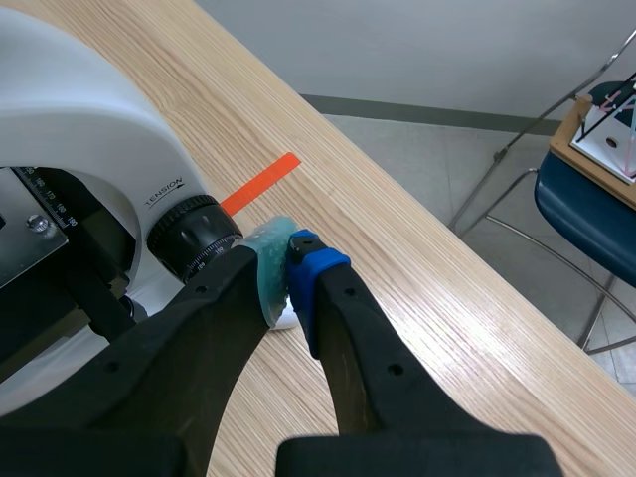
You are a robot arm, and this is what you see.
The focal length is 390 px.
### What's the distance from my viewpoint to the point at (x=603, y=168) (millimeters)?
834 mm

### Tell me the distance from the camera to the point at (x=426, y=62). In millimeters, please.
1149 mm

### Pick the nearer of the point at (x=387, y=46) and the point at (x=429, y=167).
The point at (x=387, y=46)

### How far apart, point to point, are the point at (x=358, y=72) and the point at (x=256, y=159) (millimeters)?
888 mm

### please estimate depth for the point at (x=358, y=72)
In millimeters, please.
1195 mm

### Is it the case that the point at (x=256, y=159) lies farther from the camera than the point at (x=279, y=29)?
No

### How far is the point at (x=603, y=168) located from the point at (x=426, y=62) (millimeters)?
573 mm

